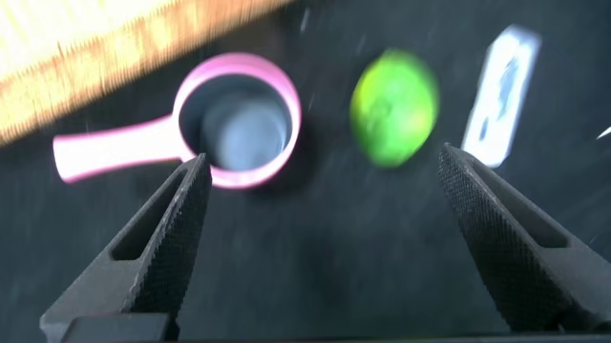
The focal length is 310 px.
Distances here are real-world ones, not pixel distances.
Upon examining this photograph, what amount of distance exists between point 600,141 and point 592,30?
11.6 centimetres

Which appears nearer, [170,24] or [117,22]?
[117,22]

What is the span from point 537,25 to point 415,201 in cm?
22.6

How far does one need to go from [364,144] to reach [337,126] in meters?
0.04

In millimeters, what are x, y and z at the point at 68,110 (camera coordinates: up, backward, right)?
(50, -256, -194)

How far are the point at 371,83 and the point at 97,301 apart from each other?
0.713 ft

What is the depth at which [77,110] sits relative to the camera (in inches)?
10.12

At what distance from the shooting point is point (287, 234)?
0.855ft

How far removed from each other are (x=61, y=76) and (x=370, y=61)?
9.98 inches

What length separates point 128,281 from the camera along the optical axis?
6.9cm

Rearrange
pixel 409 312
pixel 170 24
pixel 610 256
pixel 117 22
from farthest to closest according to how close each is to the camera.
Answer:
pixel 610 256, pixel 409 312, pixel 170 24, pixel 117 22

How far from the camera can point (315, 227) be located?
26.4cm

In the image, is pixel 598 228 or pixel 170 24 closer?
pixel 170 24

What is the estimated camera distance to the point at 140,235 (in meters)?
0.08

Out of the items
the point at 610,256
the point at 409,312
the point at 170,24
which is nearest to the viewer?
the point at 170,24

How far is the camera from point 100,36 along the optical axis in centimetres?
21.1

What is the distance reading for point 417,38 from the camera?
29.6 cm

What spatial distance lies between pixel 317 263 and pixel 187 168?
0.584 ft

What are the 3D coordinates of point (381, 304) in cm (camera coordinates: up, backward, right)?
(-11.4, -26.1, 7.0)

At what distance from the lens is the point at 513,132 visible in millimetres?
295

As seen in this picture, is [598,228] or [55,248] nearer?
[55,248]

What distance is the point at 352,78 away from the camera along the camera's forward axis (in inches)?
11.23

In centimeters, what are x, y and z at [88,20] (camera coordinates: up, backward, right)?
(12.5, -25.5, -17.6)
